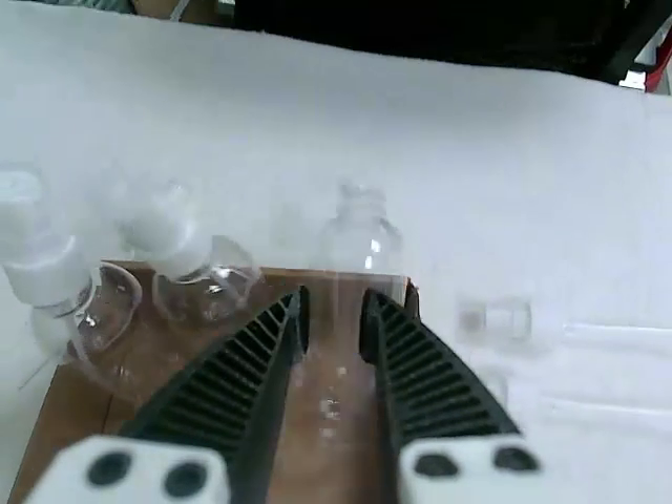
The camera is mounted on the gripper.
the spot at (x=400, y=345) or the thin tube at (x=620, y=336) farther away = thin tube at (x=620, y=336)
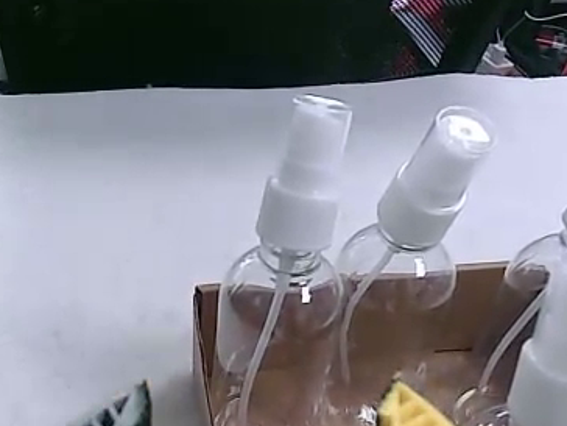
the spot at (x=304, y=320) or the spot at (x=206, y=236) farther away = spot at (x=206, y=236)
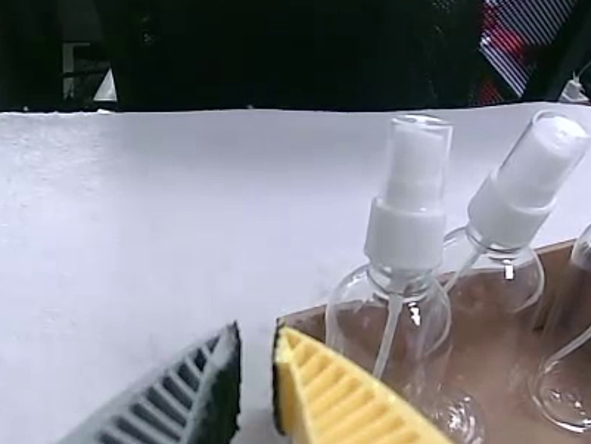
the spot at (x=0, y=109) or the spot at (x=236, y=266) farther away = spot at (x=0, y=109)
